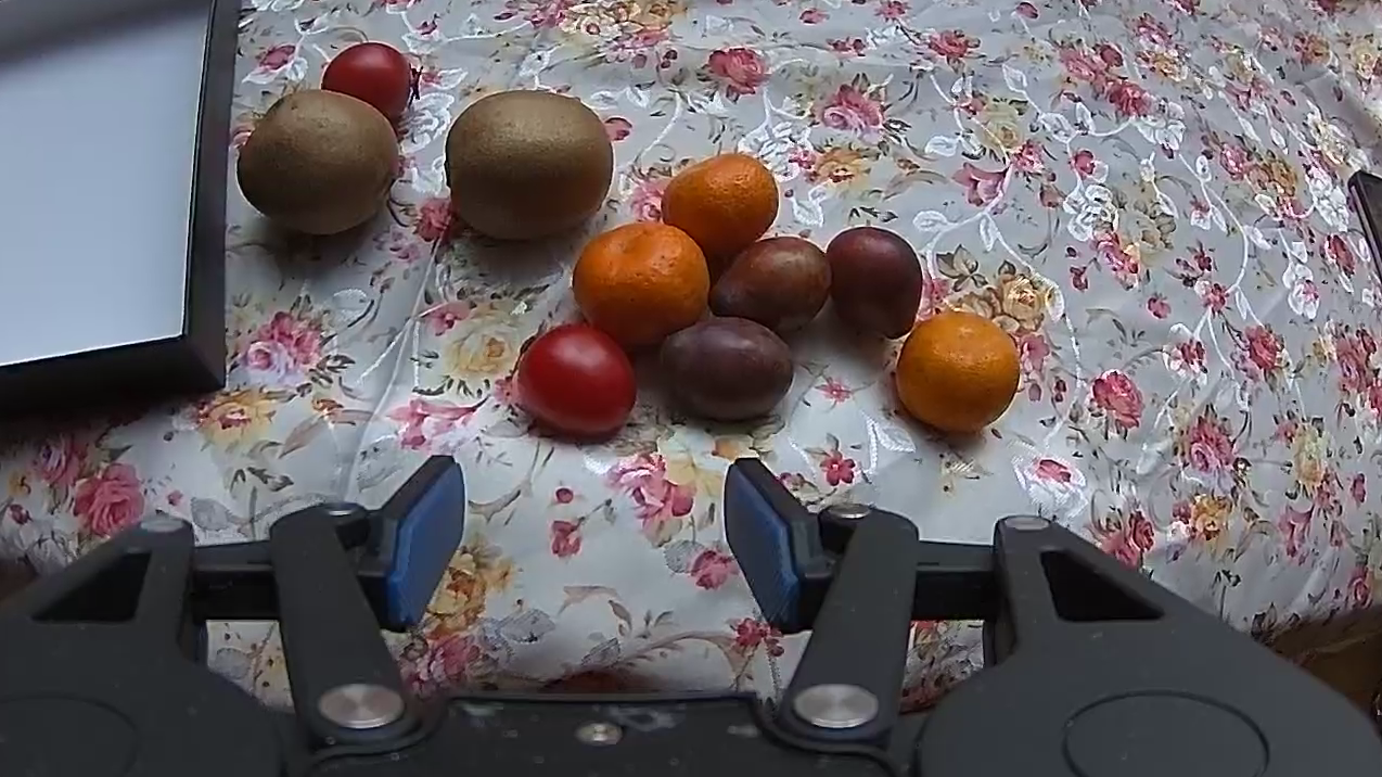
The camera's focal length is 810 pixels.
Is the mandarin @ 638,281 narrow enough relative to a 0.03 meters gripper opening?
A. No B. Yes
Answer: A
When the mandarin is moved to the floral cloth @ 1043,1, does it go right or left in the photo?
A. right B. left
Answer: A
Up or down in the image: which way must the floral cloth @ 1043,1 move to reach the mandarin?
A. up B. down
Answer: B
